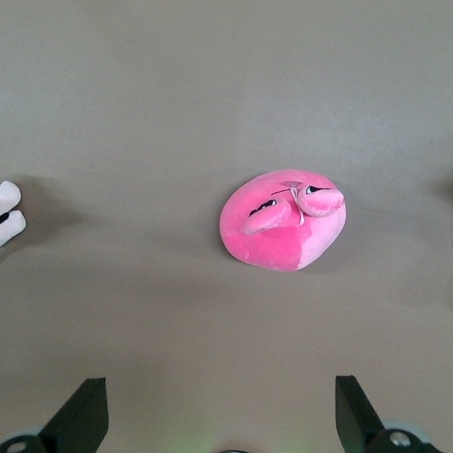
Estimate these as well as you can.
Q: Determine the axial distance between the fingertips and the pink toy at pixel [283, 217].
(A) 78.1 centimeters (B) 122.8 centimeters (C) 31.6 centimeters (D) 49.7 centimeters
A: C
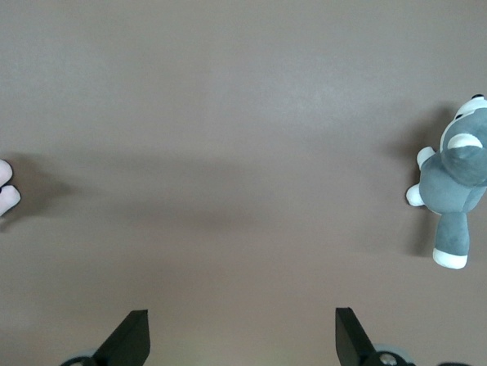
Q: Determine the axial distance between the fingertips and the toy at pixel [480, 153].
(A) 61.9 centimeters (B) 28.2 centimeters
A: B
